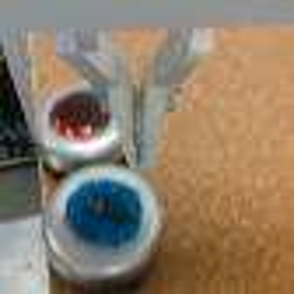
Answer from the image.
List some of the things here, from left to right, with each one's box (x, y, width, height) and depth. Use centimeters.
1. silver tin with red top: [32, 84, 90, 88]; 23.8 cm
2. silver tin with blue top: [42, 164, 119, 126]; 19.7 cm

